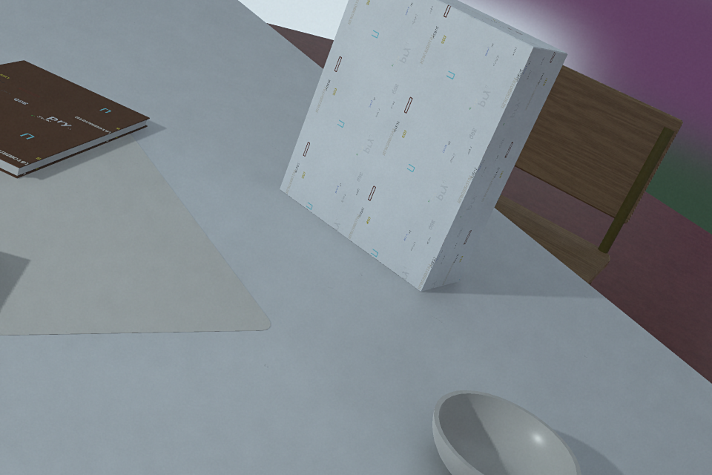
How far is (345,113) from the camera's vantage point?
0.701 meters

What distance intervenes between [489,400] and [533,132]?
6.005 ft

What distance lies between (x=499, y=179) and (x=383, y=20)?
0.520 ft

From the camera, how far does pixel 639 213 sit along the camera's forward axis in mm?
4724

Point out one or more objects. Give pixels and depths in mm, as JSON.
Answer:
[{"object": "book", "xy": [53, 119], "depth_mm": 685}]

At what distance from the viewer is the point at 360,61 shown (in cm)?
68.7

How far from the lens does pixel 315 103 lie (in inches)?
28.34

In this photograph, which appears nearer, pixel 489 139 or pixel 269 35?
pixel 489 139

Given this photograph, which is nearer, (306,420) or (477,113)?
(306,420)

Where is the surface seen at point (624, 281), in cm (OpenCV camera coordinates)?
(114.4, 18.8, 355.2)

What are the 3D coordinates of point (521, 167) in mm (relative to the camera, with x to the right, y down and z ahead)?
(455, -192, 2287)

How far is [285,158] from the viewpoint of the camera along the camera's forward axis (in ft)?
2.742

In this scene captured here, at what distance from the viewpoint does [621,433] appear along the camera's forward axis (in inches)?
23.07

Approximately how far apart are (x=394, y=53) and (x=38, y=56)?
0.390m

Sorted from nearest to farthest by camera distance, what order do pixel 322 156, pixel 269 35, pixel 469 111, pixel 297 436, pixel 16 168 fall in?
pixel 297 436 → pixel 16 168 → pixel 469 111 → pixel 322 156 → pixel 269 35

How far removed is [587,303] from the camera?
30.94 inches

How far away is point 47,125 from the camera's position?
66.9 cm

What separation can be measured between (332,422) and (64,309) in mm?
166
